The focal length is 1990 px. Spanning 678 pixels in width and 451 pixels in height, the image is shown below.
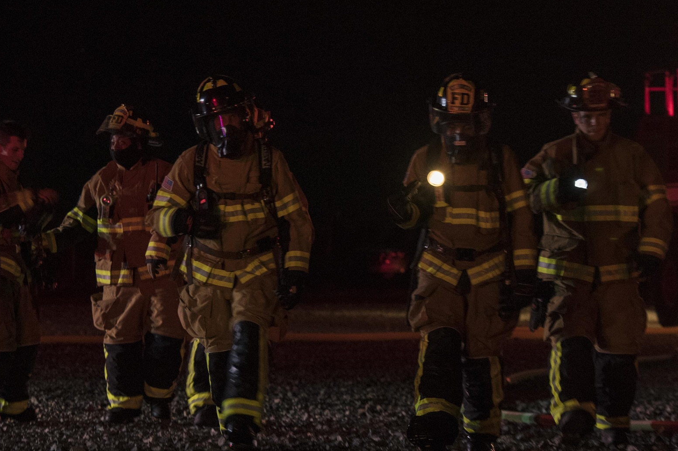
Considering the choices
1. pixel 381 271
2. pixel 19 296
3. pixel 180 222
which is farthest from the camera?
pixel 381 271

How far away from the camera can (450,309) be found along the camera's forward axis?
34.9 ft

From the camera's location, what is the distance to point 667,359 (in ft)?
65.1

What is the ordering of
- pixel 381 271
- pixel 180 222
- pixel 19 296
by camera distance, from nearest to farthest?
pixel 180 222, pixel 19 296, pixel 381 271

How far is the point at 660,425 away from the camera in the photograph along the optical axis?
11.5 metres

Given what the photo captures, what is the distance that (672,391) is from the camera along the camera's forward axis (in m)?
15.9

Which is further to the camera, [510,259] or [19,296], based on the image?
[19,296]

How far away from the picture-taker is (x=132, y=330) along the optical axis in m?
12.9

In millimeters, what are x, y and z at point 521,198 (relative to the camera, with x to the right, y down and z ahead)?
(1002, -145, 10891)

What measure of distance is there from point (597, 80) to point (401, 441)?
8.10 feet

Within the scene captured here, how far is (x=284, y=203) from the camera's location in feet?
36.6

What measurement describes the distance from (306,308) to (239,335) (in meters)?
28.8

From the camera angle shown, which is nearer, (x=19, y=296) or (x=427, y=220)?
(x=427, y=220)

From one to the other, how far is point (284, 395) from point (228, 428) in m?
4.77

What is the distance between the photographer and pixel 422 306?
10.7m

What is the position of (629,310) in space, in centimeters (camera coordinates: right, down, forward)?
(166, 49, 1131)

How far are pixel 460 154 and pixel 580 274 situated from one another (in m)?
1.06

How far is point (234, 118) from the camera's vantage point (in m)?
11.1

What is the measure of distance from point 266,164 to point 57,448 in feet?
6.41

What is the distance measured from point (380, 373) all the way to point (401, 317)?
16548mm

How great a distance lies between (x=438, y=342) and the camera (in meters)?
10.5

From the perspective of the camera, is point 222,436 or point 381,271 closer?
point 222,436

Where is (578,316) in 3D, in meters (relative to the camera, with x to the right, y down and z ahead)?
(1.37, 0.51, 11.31)
